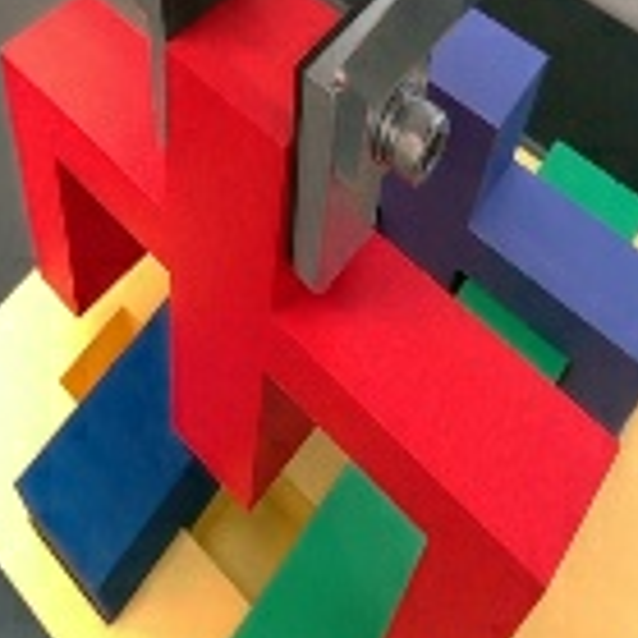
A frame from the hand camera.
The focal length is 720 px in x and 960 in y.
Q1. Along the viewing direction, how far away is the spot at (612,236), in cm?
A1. Approximately 24.0 cm.

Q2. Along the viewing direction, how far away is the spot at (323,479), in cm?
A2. Approximately 24.2 cm.

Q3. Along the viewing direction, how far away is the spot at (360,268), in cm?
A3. Approximately 15.6 cm.

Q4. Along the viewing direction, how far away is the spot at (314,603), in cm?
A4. Approximately 19.8 cm.

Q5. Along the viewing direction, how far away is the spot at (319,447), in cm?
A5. Approximately 24.7 cm.

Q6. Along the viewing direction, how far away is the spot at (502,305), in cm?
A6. Approximately 24.4 cm.

